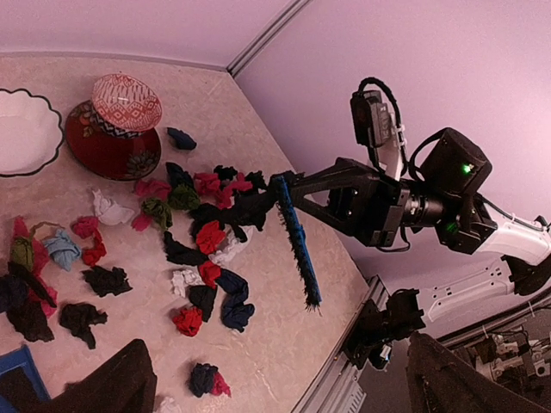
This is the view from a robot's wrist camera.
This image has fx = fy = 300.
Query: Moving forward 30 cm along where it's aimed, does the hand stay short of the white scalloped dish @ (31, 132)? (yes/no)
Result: no
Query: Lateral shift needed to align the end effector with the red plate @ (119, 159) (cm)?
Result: left: 22.9 cm
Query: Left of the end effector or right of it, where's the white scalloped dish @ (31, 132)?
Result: left
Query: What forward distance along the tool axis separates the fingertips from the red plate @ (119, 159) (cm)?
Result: 33.0 cm
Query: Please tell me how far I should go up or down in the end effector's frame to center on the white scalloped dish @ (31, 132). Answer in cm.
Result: up: 4.2 cm
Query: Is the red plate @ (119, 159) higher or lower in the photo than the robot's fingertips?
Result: higher
